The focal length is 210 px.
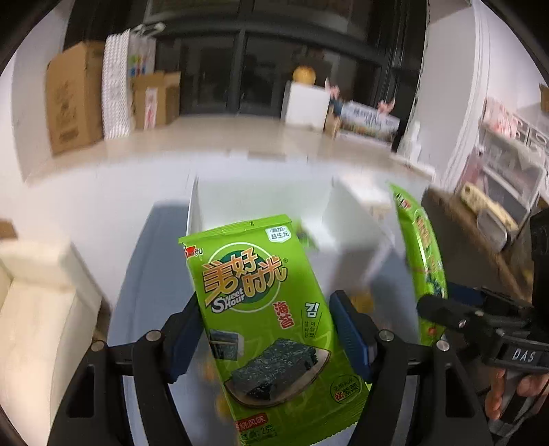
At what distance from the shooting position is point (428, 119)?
21.93 inches

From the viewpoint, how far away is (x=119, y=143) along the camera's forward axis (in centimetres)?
46.6

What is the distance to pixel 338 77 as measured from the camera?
76.4cm

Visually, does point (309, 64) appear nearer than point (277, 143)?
No

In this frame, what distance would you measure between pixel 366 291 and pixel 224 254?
11.38 inches

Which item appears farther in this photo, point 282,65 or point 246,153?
point 282,65

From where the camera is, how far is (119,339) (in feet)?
0.720

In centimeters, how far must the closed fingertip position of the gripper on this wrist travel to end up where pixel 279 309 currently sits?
2.6

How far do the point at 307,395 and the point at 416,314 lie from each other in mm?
361

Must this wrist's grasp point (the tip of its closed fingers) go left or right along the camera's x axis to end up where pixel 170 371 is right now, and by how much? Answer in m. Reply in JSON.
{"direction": "left", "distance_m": 0.037}

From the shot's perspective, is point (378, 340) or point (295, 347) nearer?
point (378, 340)

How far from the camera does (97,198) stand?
41.8 cm

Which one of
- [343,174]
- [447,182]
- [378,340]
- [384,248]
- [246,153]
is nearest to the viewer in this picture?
[378,340]

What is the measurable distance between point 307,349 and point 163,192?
48.8cm

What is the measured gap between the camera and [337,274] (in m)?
0.288

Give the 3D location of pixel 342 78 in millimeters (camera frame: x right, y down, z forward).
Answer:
(351, -776, 768)

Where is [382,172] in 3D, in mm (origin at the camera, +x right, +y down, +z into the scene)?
(316, -184, 518)

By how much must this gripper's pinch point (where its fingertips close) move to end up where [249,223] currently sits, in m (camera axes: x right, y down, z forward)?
(-0.014, -0.044, 0.006)

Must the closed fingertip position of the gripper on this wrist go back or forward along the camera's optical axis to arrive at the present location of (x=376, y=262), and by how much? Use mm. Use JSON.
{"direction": "forward", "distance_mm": 171}

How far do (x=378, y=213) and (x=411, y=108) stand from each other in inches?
24.26

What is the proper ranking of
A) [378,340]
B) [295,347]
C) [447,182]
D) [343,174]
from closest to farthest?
1. [378,340]
2. [295,347]
3. [343,174]
4. [447,182]

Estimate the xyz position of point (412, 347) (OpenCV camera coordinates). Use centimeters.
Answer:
(6.2, 4.8, 6.7)

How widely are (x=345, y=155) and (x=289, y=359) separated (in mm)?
582

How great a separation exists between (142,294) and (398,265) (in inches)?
20.19

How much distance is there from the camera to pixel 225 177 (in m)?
0.366

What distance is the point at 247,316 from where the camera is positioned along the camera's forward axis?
10.0 centimetres

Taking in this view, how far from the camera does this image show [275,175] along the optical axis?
1.579 feet
